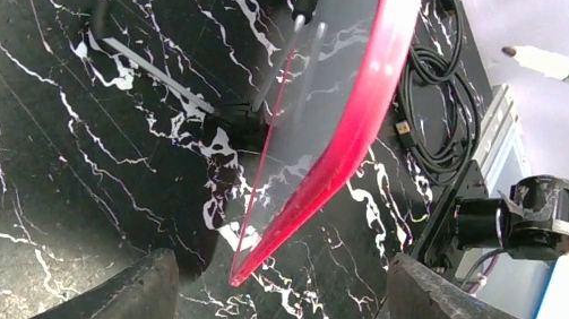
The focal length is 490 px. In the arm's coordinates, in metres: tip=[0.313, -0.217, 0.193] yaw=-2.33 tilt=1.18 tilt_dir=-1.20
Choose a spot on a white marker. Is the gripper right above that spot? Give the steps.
White marker: pixel (558, 66)
Where the gripper would land: (52, 253)
Error right in the picture: about 0.122 m
Error up in the picture: about 0.082 m
Picture right, in the arm's axes = (cos(yaw), sin(yaw)) = (cos(-2.33), sin(-2.33)) = (-0.688, -0.725)
Picture up, in the arm's axes = (-sin(yaw), cos(yaw)) = (0.725, -0.688)
Move = error right * picture right + error up * picture up = 0.122 * (-0.688, -0.725) + 0.082 * (0.725, -0.688) = (-0.024, -0.145) m
Goal = tip + move = (0.313, -0.217) + (-0.024, -0.145) = (0.289, -0.362) m
Distance to move = sqrt((-0.024)^2 + (-0.145)^2) = 0.147 m
Lined up (within 0.02 m)? 0.147 >= 0.02, so no
